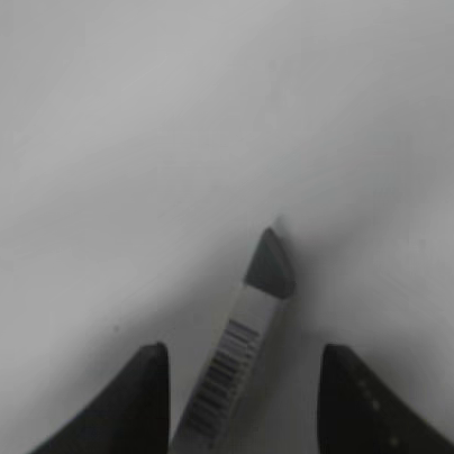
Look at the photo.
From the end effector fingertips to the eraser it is 0.6 cm.
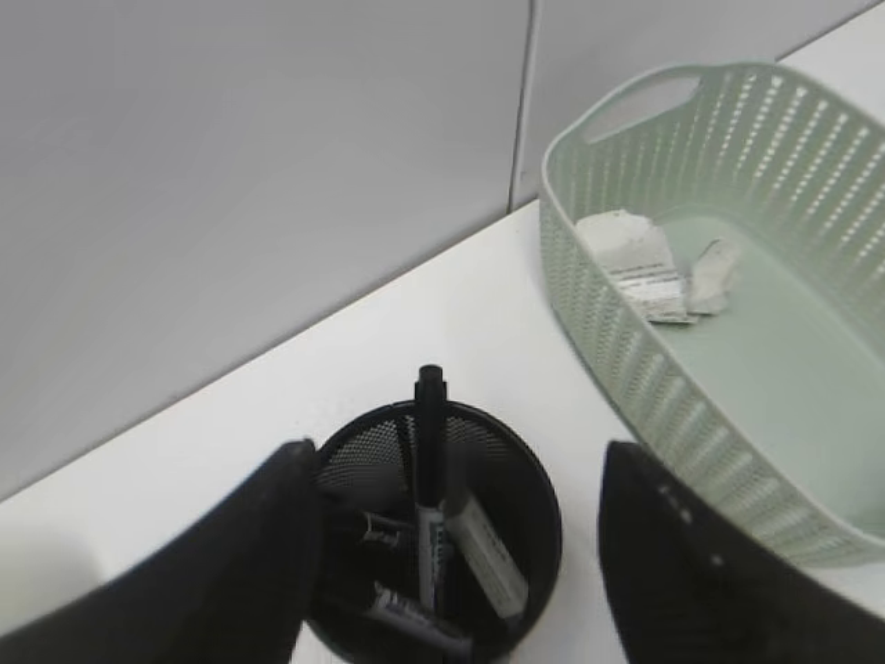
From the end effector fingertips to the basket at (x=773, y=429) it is 25.2 cm.
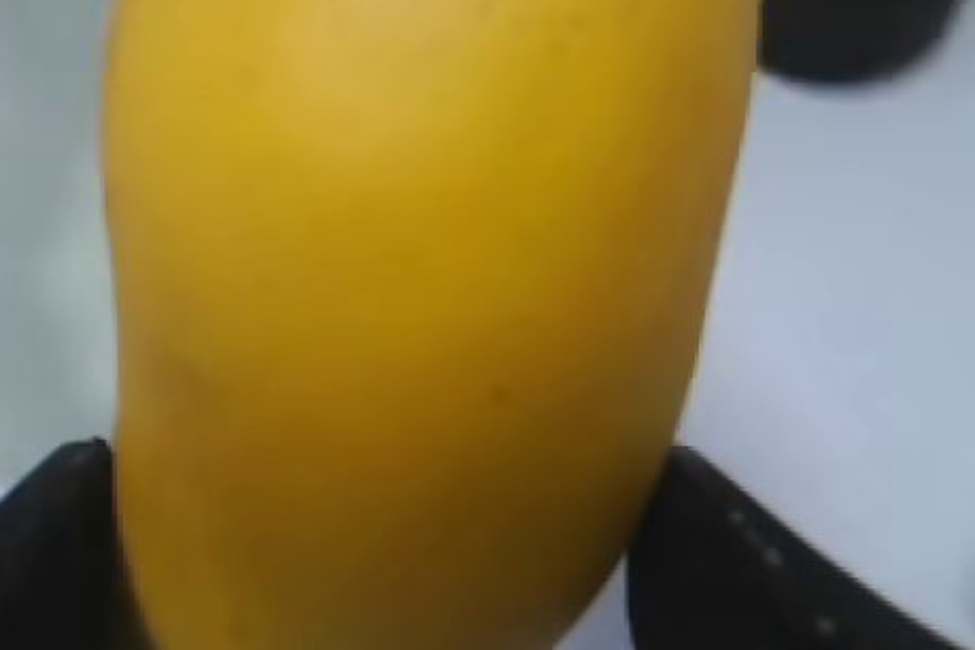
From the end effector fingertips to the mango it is 6.0 cm.
